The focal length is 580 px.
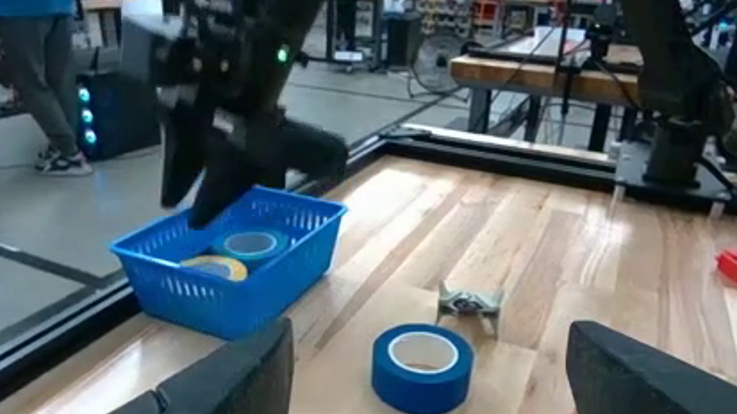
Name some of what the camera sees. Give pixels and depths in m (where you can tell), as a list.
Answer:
- blue roll (248, 243): 0.500 m
- yellow roll (213, 268)

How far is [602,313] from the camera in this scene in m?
0.435

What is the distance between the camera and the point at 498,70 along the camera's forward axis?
980 millimetres

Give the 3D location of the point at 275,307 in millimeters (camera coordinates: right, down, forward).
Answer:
(-67, 73, 416)

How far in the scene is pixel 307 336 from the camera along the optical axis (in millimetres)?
394

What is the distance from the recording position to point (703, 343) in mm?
398

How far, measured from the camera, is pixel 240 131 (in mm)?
384

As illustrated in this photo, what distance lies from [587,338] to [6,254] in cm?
249.0

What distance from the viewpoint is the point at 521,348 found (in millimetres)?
388

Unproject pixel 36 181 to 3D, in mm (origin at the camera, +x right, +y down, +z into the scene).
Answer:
(-1613, -122, 2859)

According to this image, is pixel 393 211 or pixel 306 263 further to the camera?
pixel 393 211

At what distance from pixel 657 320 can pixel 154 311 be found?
371mm

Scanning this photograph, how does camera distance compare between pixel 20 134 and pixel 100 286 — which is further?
pixel 20 134

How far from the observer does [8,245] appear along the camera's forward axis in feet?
7.299

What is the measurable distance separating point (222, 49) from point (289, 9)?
5.1 centimetres

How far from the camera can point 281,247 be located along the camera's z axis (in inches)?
19.24

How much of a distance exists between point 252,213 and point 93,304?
15.9 centimetres

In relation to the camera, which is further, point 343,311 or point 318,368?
point 343,311
